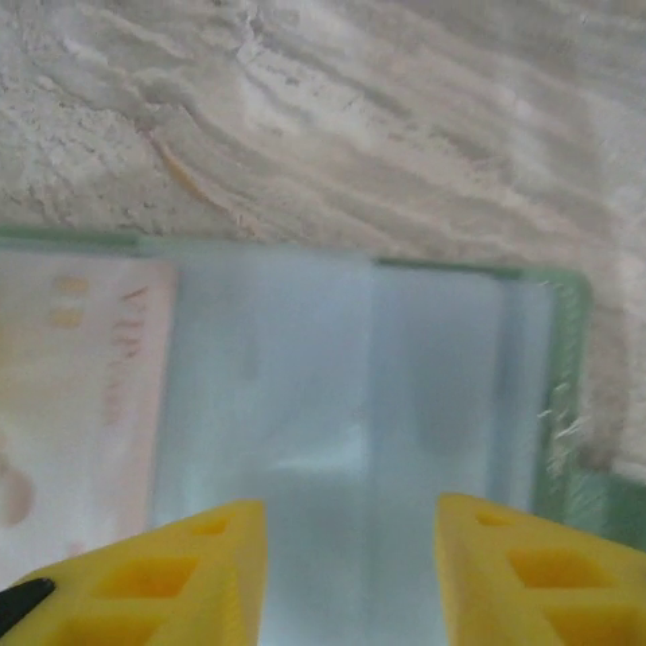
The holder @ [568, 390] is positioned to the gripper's right.
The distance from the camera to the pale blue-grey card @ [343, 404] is 11.6 cm.
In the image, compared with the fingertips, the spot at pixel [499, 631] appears lower.
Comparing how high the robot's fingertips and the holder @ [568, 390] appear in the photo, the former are lower.
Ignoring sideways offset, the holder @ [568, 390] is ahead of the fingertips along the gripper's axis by 2.6 cm.
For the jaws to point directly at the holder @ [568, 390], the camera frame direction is up.
